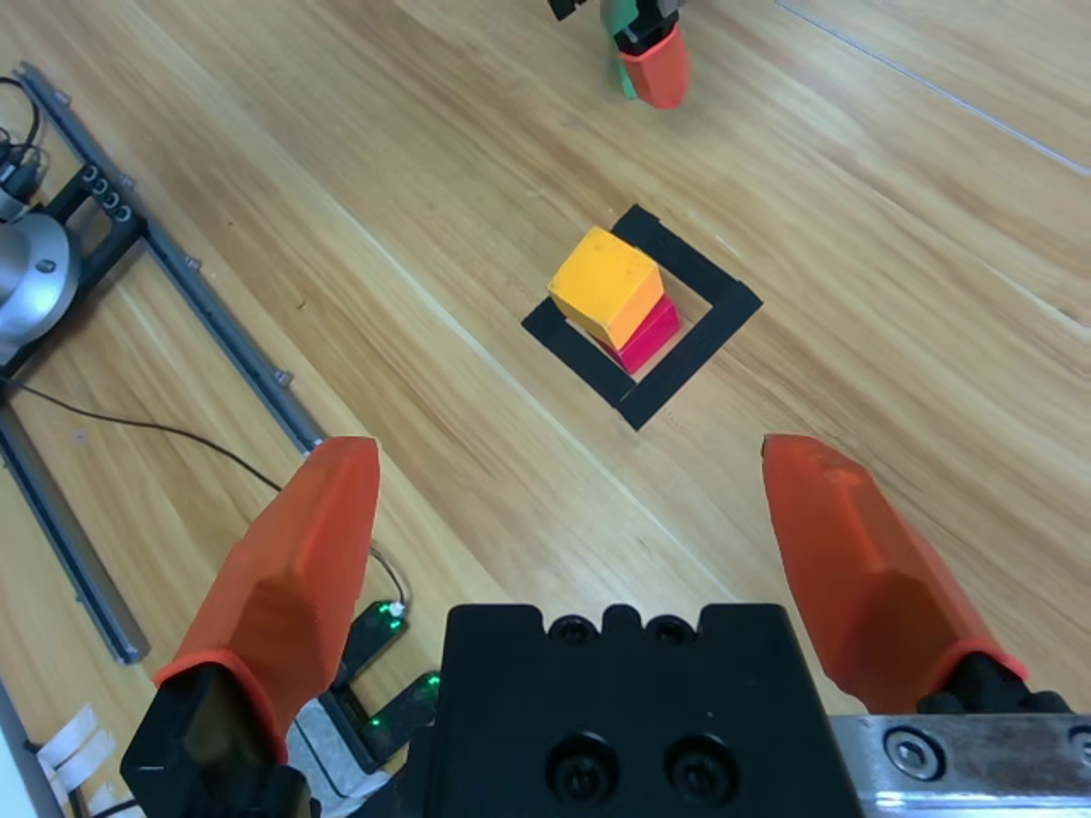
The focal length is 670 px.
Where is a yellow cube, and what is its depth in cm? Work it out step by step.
Location: (607, 285)
Edge pixels: (568, 258), (646, 316)
Apparent size = sqrt((646 - 568)**2 + (316 - 258)**2) = 97 px
Real size ~ 4.9 cm
Depth = focal length * real size / apparent size = 670 * 4.9 / 97 = 33.8 cm
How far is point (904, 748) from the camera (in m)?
0.07
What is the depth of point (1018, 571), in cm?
31.4
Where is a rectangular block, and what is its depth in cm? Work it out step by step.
Location: (660, 324)
Edge pixels: (615, 359), (677, 313)
Apparent size = sqrt((677 - 615)**2 + (359 - 313)**2) = 77 px
Real size ~ 4.4 cm
Depth = focal length * real size / apparent size = 670 * 4.4 / 77 = 38.3 cm
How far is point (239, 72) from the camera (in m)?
0.54
